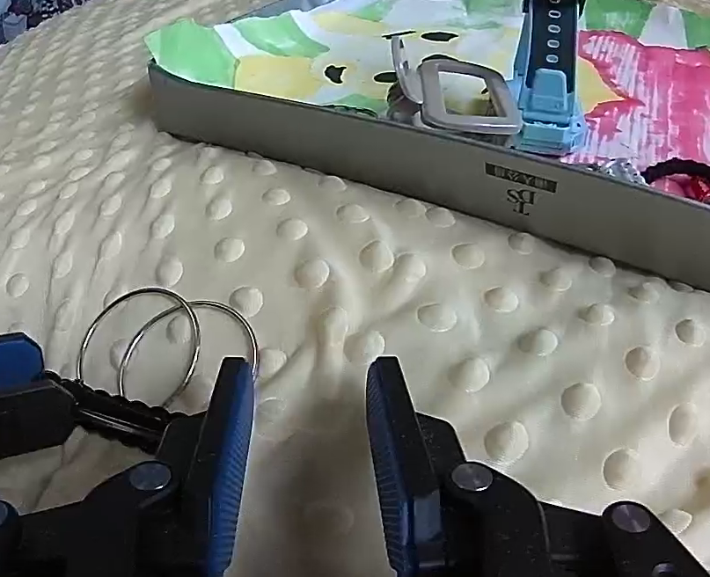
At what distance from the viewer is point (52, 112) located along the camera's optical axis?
269 millimetres

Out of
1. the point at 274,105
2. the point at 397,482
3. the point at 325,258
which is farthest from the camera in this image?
the point at 274,105

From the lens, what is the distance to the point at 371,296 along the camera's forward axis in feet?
0.503

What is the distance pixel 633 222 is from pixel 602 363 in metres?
0.047

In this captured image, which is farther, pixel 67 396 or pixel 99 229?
pixel 99 229

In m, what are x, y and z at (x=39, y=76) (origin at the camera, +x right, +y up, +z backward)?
(-0.217, 0.144, -0.307)

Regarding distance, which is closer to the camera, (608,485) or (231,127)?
(608,485)

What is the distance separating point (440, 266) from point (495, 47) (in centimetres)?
21.3

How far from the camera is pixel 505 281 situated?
0.156m

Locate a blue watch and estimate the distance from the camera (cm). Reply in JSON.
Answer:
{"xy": [545, 83], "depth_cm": 18.6}

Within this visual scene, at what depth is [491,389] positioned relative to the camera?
129 millimetres

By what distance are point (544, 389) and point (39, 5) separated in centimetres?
101.1

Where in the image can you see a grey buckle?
(462,101)

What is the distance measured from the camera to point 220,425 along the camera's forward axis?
95 mm

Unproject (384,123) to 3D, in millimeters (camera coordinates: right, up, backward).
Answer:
(10, 53, -170)

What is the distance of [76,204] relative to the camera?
7.56 inches

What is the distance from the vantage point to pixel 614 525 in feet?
0.232

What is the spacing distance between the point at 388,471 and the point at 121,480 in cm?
4.4

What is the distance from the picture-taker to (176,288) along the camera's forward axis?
163 mm
